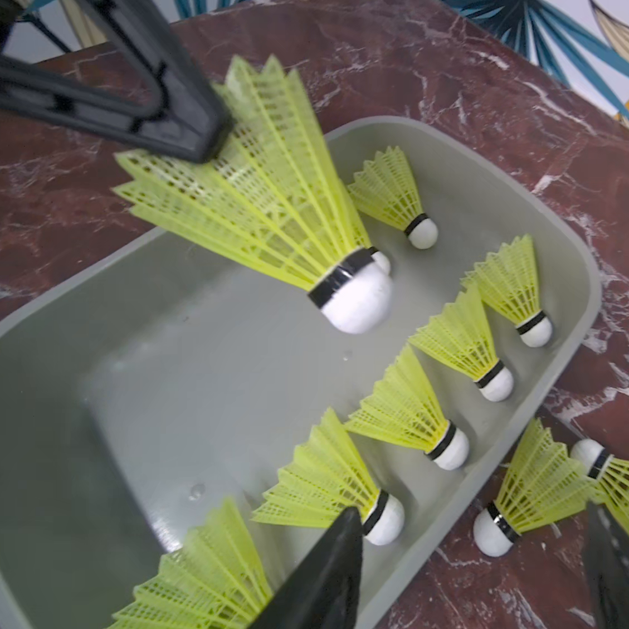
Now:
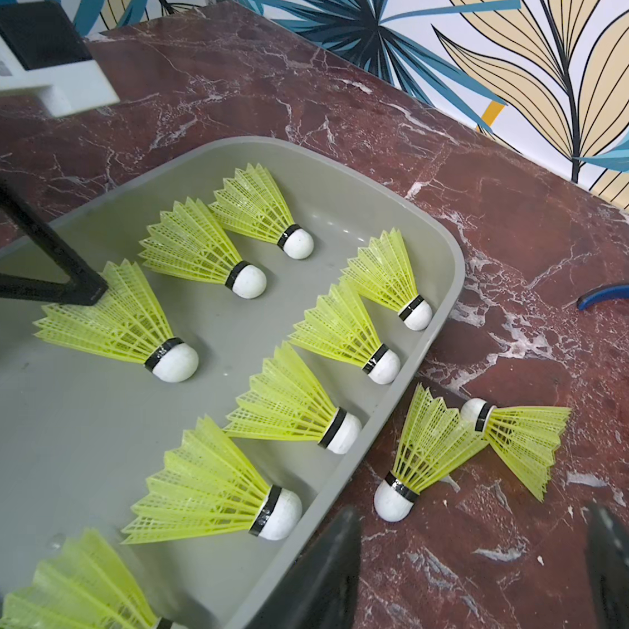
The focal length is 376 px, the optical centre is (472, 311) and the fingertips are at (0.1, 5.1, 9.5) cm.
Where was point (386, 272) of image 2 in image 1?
[512, 282]
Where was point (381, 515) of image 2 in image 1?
[478, 544]
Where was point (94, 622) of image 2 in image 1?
[225, 591]
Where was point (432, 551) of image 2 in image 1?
[524, 596]
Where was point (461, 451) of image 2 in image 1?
[567, 495]
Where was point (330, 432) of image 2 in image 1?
[440, 447]
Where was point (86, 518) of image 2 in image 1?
[222, 475]
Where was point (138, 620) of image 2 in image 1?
[256, 592]
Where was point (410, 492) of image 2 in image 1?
[512, 531]
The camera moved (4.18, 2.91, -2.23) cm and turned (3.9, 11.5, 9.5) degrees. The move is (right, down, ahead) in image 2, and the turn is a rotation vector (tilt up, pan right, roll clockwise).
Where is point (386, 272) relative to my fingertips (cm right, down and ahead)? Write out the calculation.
Same point in image 1: (512, 282)
Lens distortion: small
Corrected for the turn = (512, 282) rotated by (-3.9, -11.5, -9.5) degrees = (433, 308)
Disparity in x = 433 - 386 = 47 px
Pixels from centre = 433 - 472 = -39 px
Depth = (focal length * move right - pixels from centre * move ahead) / disparity = (376 * 4.18 - (-39) * (-2.23)) / 47 = (1571.68 - 86.97) / 47 = 1484.71 / 47 = 31.6 cm
Right of the camera ≈ -7.1 cm
Down from the camera ≈ -3.0 cm
Offset = (right, down, depth) - fingertips = (-7.1, -3.0, 31.6) - (0.1, 5.1, 9.5) = (-7.2, -8.1, 22.1) cm
Between the fingers? no
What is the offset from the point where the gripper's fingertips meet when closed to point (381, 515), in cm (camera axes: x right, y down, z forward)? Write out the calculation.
Same point in image 1: (478, 544)
Lens distortion: small
Corrected for the turn = (478, 544) rotated by (-3.9, -11.5, -9.5) degrees = (444, 585)
Disparity in y = 585 - 515 = 70 px
Pixels from centre = 585 - 311 = 274 px
Depth = (focal length * move down - pixels from centre * move ahead) / disparity = (376 * 2.91 - 274 * (-2.23)) / 70 = (1094.16 - (-611.02)) / 70 = 1705.18 / 70 = 24.4 cm
Right of the camera ≈ -5.8 cm
Down from the camera ≈ 12.4 cm
Offset = (right, down, depth) - fingertips = (-5.8, 12.4, 24.4) - (0.1, 5.1, 9.5) = (-5.9, 7.3, 14.9) cm
Between the fingers? no
